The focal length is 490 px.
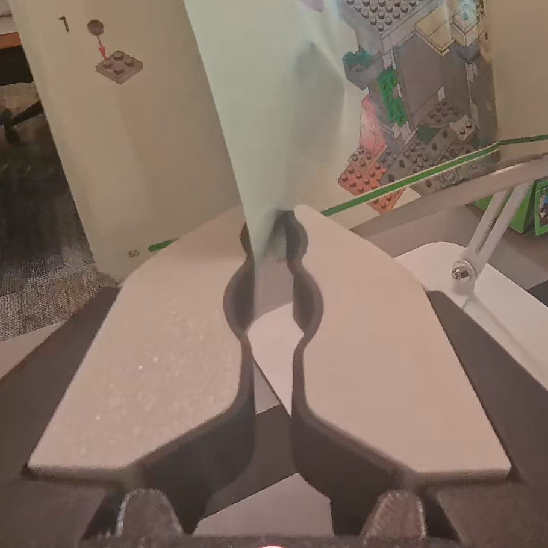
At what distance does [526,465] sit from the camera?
66 millimetres

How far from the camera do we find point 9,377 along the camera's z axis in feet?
0.252

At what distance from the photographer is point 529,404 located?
7.4 centimetres

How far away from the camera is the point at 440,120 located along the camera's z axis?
8.22 inches

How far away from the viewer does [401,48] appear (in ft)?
0.635

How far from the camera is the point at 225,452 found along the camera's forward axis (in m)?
0.073

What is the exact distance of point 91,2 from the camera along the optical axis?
0.537 feet

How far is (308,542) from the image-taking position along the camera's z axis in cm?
5.4
